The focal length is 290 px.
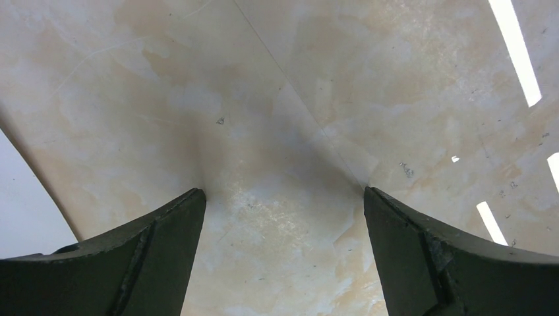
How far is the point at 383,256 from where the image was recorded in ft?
0.398

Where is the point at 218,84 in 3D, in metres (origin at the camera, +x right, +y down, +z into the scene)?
(-0.031, -0.035, 0.134)

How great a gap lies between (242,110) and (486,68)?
0.115 metres

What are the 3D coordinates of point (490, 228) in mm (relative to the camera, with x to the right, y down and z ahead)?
(116, 39, 159)

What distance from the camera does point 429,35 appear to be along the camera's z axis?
0.411 ft

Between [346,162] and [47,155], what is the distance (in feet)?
0.514

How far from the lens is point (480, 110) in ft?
0.447

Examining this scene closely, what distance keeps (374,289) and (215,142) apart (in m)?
0.131

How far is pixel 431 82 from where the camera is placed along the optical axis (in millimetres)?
132

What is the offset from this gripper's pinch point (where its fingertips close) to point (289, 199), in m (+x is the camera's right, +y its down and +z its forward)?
(0.003, 0.003, 0.005)

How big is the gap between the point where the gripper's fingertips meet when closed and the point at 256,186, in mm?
15

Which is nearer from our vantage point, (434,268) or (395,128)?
(434,268)

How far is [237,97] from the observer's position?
0.136 m

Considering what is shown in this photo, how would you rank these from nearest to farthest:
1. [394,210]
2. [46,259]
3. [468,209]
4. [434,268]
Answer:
[46,259]
[434,268]
[394,210]
[468,209]

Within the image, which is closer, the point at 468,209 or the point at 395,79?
the point at 395,79

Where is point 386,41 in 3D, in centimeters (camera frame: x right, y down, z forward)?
(4.6, -5.2, 12.7)

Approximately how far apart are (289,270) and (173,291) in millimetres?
80

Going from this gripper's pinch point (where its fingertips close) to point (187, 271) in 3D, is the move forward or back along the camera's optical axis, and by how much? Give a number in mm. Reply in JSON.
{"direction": "back", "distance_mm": 26}

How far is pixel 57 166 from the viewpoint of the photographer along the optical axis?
15.0 centimetres

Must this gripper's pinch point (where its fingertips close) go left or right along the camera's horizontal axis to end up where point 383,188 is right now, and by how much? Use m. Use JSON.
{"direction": "right", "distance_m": 0.053}

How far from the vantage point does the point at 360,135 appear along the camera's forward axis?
142 mm

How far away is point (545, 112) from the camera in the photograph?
5.35 inches

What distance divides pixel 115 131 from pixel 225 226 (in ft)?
0.249

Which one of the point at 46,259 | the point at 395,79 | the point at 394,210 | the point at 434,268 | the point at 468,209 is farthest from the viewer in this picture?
the point at 468,209

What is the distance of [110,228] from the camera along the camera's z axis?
0.535 ft

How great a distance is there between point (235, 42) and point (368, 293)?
16.3 centimetres
